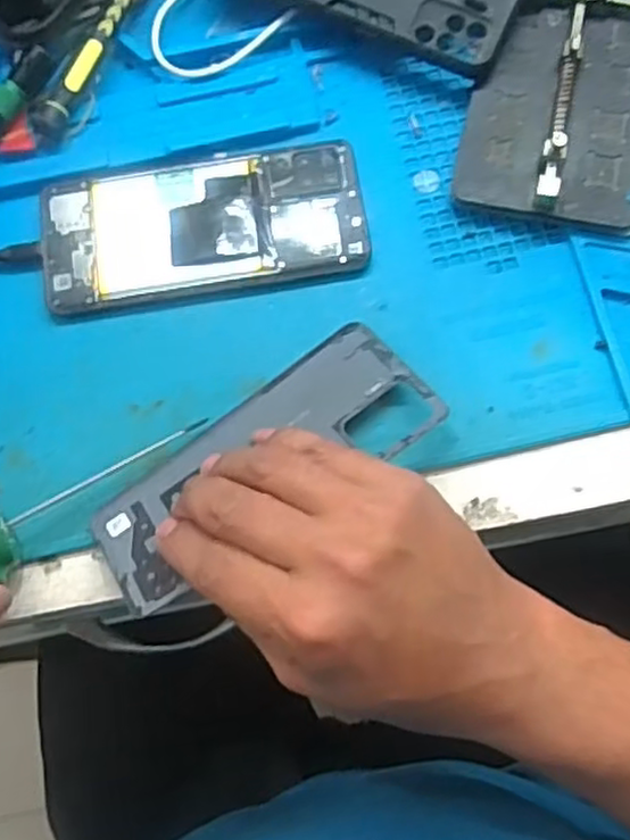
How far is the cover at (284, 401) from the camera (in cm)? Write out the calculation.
Opposite edges: (114, 580), (406, 363)
Real size across the view ≈ 16.0 cm
Apparent size = √((406 - 114)² + (580 - 363)²) = 364 px
Focal length ≈ 760 px
Depth = focal length · real size / apparent size = 760 · 16.0 / 364 = 33.4 cm
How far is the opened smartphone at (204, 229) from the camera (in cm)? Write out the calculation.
Opposite edges: (40, 252), (362, 200)
Real size across the view ≈ 16.0 cm
Apparent size = √((362 - 40)² + (252 - 200)²) = 326 px
Depth = focal length · real size / apparent size = 760 · 16.0 / 326 = 37.3 cm
